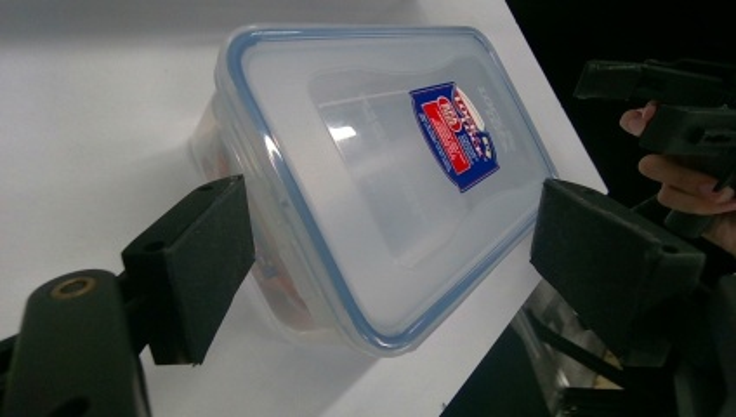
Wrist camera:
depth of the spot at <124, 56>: 16.6 centimetres
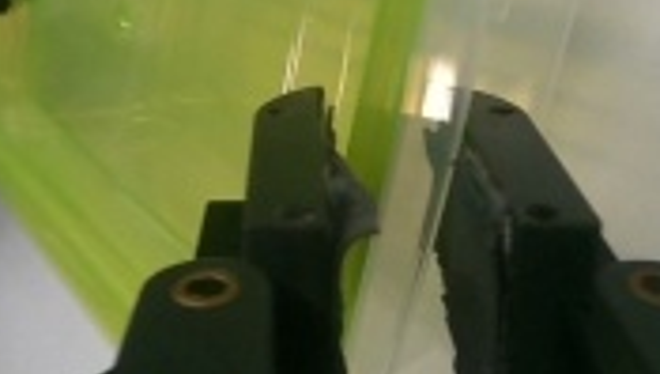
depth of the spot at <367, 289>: 9.2 centimetres
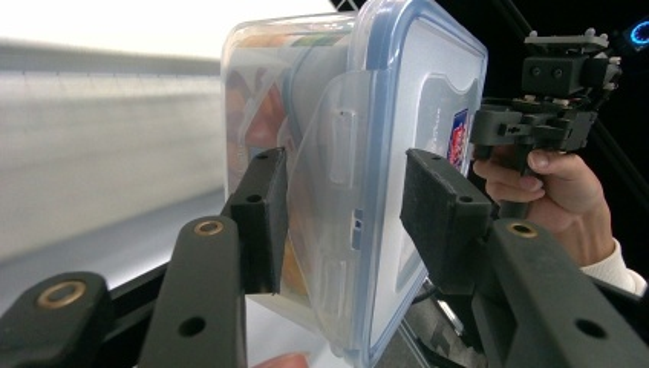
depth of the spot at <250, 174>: 9.7 centimetres
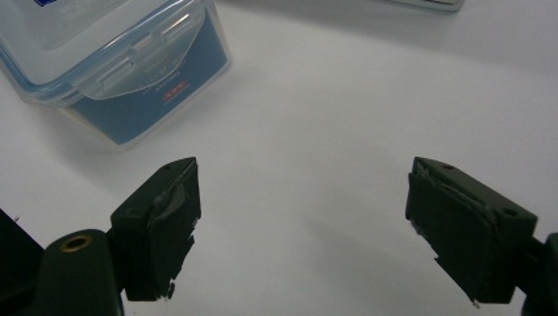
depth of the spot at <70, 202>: 18.6 centimetres
